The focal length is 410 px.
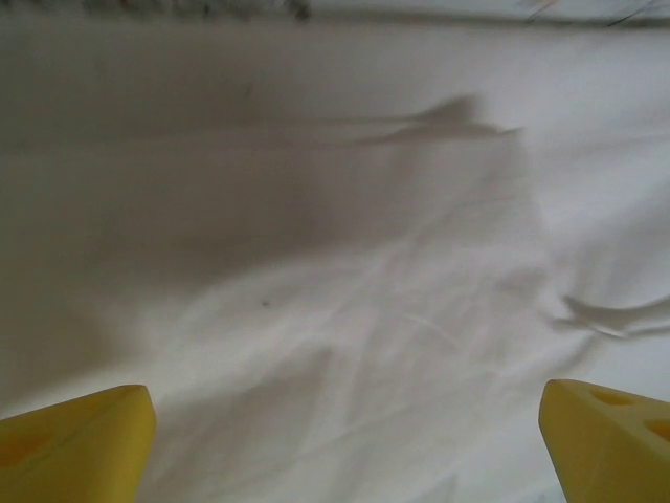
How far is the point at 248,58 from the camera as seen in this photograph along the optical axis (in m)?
0.12

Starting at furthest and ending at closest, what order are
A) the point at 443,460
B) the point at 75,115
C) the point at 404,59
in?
1. the point at 443,460
2. the point at 404,59
3. the point at 75,115

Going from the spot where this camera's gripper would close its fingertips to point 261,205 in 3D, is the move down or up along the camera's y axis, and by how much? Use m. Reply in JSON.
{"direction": "up", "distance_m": 0.049}

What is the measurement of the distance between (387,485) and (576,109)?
169 millimetres

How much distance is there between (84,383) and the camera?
0.396 ft

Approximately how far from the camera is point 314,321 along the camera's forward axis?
14.1 cm

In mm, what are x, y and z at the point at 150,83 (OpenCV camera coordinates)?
(-51, -46, 109)

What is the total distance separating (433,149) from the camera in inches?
5.55

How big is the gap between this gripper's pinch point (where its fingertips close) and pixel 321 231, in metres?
0.06

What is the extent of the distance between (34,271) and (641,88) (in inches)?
8.91

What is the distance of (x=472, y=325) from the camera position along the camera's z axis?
0.16m

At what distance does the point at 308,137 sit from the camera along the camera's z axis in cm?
12.6

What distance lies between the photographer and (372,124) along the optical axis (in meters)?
0.13

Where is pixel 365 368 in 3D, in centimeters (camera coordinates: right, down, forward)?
(1.0, 4.3, 15.2)

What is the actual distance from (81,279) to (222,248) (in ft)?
0.13

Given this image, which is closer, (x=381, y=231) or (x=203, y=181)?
(x=203, y=181)

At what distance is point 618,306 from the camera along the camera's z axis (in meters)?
0.19

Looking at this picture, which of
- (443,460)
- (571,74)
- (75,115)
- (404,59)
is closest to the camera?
(75,115)

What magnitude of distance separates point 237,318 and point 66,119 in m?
0.07

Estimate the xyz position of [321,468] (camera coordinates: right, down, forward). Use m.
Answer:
(-0.006, 0.083, 0.155)

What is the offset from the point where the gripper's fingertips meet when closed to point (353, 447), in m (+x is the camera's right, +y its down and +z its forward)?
(0.004, 0.042, 0.064)

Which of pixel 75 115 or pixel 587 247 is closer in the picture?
pixel 75 115

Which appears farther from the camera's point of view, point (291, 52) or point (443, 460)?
point (443, 460)

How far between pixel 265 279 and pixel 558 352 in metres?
0.14

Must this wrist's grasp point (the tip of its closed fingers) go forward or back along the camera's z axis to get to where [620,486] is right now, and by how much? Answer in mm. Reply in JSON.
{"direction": "back", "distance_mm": 25}

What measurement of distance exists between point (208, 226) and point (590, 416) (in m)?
0.11

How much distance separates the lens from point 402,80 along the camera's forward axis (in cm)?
13.2
